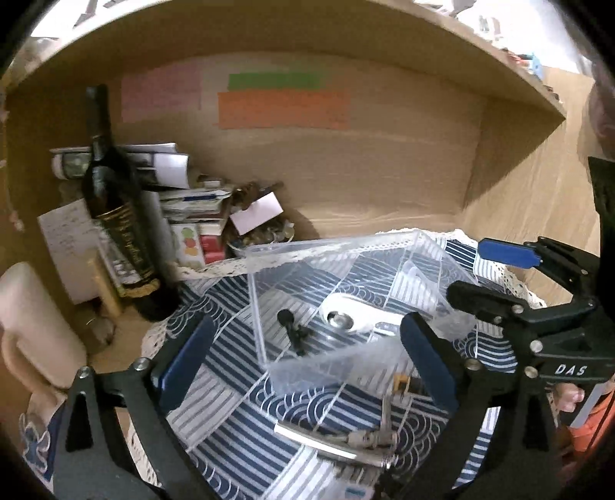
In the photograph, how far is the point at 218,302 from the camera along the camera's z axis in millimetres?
282

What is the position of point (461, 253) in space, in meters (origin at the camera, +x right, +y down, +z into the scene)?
(0.302, 0.008, 0.393)

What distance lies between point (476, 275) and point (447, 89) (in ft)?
1.187

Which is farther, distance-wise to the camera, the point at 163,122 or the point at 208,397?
the point at 163,122

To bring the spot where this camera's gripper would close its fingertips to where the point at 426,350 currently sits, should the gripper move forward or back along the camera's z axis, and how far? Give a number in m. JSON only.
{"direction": "back", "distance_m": 0.049}

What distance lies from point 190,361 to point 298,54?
1.274ft

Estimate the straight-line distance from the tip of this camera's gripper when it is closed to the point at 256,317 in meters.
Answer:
0.075

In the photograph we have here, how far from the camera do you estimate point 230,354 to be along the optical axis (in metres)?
0.227

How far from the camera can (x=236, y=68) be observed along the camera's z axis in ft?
0.867

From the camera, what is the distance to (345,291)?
1.062 feet

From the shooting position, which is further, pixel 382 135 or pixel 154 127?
pixel 382 135

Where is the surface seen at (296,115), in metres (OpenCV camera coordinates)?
(-0.017, -0.207, 0.327)

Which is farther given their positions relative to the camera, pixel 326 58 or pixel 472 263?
pixel 472 263

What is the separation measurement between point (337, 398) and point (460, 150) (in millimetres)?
503

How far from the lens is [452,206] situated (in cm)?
47.2

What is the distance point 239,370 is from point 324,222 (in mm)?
305

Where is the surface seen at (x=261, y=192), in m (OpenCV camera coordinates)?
(-0.067, -0.082, 0.331)

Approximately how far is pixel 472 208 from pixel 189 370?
1.897ft

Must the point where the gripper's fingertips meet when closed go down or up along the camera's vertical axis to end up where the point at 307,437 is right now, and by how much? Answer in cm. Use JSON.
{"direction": "down", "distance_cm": 12.1}

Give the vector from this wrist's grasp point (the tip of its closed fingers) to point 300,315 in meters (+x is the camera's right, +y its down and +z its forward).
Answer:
(-0.009, 0.047, 0.152)

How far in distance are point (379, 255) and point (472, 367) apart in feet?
1.112

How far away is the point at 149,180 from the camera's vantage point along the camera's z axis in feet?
0.748

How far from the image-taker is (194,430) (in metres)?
0.148

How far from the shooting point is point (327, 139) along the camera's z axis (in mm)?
357

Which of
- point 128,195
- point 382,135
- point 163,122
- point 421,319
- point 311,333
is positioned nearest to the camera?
point 421,319

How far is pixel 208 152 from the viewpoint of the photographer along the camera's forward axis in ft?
1.087

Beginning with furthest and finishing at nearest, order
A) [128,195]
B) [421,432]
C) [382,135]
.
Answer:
[382,135], [128,195], [421,432]
